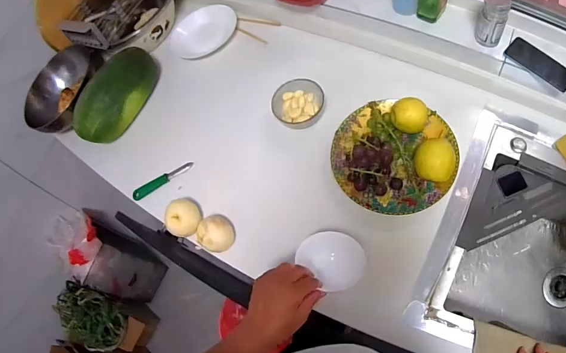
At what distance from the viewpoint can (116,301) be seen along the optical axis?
57.21 inches

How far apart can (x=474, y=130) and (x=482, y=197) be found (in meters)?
0.15

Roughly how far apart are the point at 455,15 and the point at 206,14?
695mm

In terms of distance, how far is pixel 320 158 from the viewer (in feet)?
2.43

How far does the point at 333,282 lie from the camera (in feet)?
2.01

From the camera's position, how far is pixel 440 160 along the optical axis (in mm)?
615

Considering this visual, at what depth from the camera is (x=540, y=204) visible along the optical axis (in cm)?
63.1

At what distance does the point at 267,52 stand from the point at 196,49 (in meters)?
0.23

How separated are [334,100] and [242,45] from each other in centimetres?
35.0

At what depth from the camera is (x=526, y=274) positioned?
75.8 cm

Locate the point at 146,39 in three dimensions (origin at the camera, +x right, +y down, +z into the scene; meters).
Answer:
(-0.434, -0.391, 1.010)

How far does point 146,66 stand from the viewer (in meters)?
0.95

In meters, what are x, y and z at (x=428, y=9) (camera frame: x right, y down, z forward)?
(0.304, -0.373, 0.709)

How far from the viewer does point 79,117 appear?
34.32 inches

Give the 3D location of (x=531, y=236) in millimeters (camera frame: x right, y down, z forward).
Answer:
(636, 171, 796)

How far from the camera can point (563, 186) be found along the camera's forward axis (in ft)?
2.04
